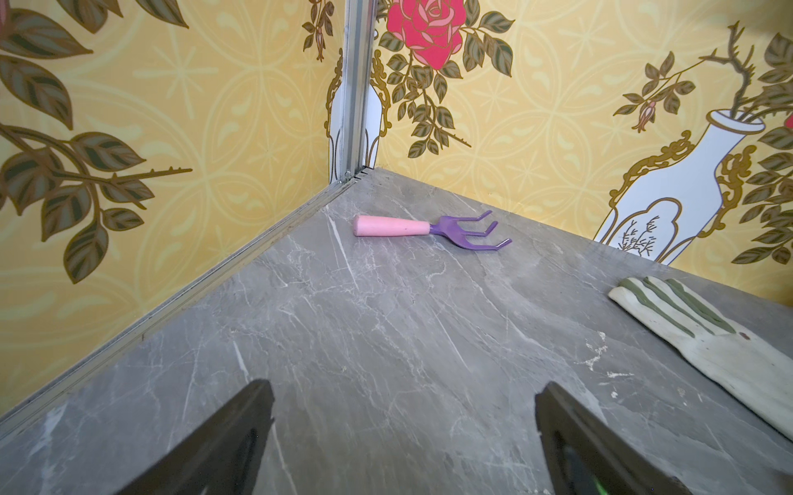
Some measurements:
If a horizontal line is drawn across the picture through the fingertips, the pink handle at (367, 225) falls above it.
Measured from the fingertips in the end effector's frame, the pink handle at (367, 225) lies 3.8 centimetres to the left, 5.4 centimetres down and 25.7 centimetres forward.
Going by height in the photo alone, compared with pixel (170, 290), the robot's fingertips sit lower.
